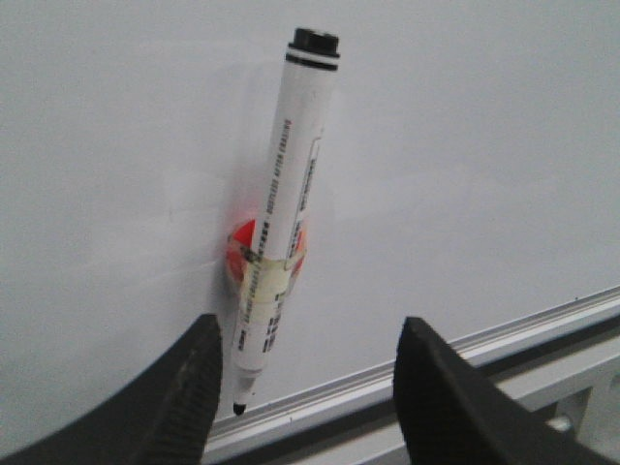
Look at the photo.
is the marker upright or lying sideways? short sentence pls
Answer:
It's roughly upright, with the top leaning to the right.
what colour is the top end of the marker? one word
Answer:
Black
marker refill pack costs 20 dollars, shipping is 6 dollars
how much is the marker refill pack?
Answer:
20 dollars
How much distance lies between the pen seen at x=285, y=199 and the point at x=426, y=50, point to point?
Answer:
79 mm
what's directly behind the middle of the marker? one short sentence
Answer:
A round red piece on the pale board is right behind it.
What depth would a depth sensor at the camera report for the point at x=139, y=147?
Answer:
149 mm
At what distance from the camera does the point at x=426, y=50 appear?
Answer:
175 mm
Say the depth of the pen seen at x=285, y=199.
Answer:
148 mm
